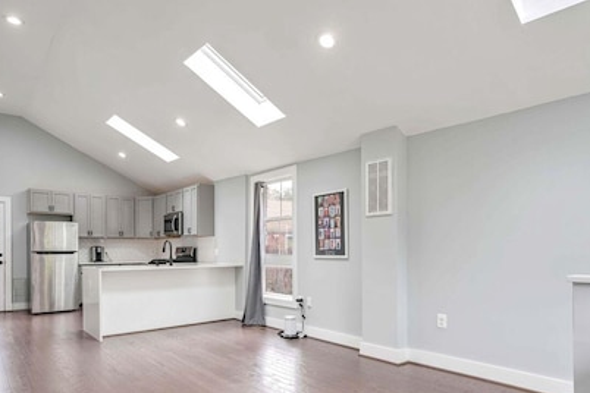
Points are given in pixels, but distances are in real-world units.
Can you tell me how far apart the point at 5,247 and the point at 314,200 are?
5.73 metres

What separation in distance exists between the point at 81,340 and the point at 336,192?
3582 mm

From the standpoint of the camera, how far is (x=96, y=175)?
791 cm

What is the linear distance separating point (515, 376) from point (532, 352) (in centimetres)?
24

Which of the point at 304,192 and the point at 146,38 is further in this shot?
the point at 304,192

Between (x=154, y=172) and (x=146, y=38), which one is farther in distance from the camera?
(x=154, y=172)

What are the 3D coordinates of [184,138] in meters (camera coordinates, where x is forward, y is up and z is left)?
(5.74, 0.80, 1.59)

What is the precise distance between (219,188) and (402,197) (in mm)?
3538

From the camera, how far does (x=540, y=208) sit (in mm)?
3268

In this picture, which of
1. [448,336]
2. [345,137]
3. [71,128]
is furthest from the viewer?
[71,128]

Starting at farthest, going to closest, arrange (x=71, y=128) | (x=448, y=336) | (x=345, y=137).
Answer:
(x=71, y=128) → (x=345, y=137) → (x=448, y=336)

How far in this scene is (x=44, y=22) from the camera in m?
4.27

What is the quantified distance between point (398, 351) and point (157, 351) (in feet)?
8.36

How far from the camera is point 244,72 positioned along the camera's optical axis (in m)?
4.01

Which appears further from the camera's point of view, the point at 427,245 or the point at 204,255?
the point at 204,255

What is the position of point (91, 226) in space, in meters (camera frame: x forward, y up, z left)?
(7.55, -0.60, 3.97)

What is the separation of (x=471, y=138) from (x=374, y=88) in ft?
3.20

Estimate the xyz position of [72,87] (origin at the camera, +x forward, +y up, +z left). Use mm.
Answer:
(5522, 1473, 3059)

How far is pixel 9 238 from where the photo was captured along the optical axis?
683cm

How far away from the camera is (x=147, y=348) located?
4260 millimetres

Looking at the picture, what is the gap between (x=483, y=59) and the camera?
10.3 feet

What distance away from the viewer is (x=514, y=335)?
3.30m

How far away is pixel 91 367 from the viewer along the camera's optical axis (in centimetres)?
354
